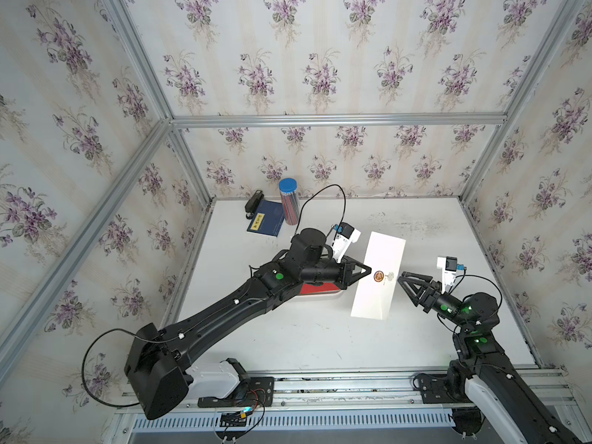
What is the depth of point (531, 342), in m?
0.89
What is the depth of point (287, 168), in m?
1.16
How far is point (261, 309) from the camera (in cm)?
50.8
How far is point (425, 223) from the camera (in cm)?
115.4
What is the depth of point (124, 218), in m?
0.77
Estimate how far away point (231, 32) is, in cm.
78.7
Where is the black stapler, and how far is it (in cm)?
(252, 204), 114.6 cm
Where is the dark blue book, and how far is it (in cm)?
(269, 216), 115.4 cm
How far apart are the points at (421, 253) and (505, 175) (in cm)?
42.7
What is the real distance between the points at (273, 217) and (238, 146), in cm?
31.6
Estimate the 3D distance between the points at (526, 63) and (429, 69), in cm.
30.0
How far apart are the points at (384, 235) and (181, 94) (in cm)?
81.5
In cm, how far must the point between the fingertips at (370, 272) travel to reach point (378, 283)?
4.1
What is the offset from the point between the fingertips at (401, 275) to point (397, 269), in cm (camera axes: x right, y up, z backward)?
-1.8, 2.3, 2.9
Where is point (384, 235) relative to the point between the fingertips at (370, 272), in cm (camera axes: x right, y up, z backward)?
3.7, 9.3, -1.4
